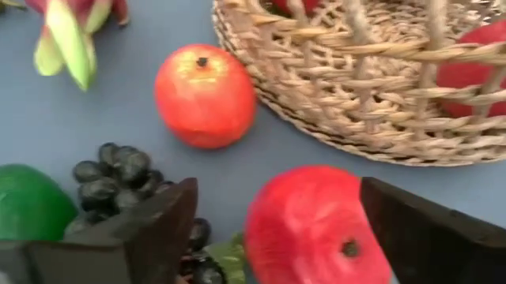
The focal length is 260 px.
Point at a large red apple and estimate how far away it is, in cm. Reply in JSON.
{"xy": [459, 75], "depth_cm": 18.8}
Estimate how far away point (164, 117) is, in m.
0.180
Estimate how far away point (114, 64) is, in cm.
24.5
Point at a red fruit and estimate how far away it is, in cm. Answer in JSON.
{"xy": [204, 91], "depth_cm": 16.5}
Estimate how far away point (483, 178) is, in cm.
21.3
